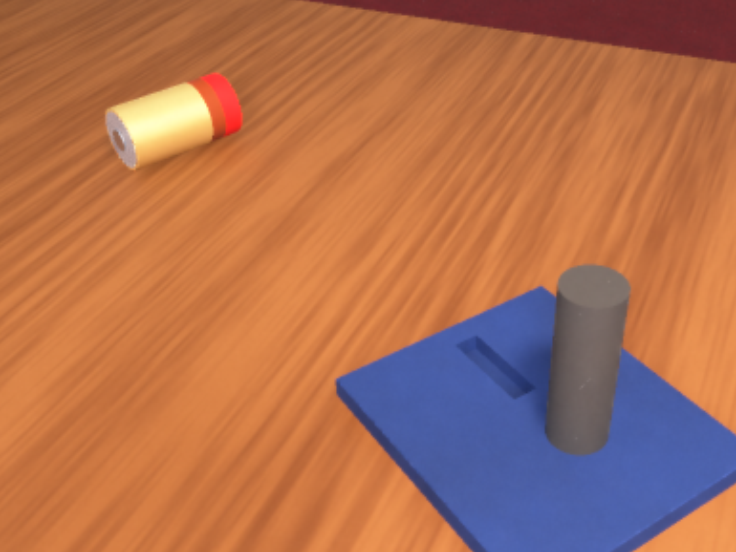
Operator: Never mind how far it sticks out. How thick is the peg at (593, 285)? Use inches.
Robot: 0.8in
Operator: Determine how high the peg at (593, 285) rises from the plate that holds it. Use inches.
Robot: 2.4in
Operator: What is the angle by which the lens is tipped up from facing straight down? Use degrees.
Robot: 54 deg
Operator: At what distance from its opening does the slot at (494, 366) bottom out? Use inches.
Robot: 0.3in
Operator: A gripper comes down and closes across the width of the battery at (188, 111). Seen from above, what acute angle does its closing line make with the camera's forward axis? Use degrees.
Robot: 39 deg
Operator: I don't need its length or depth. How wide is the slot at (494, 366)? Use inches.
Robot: 0.4in
